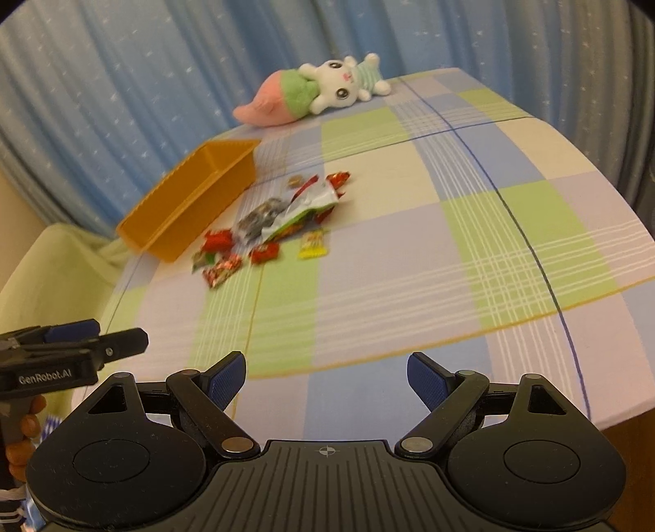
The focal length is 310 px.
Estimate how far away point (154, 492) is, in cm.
3.8
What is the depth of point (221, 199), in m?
0.464
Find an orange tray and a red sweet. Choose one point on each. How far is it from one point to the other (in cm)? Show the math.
Orange tray: at (205, 191), depth ≈ 41.9 cm
Red sweet: at (267, 252), depth ≈ 35.5 cm
Difference across the image ≈ 14.9 cm
Depth difference = 41.9 - 35.5 = 6.4 cm
Distance = √(difference across the image² + depth difference²) = √(14.9² + 6.4²) = 16.2 cm
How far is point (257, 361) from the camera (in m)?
0.278
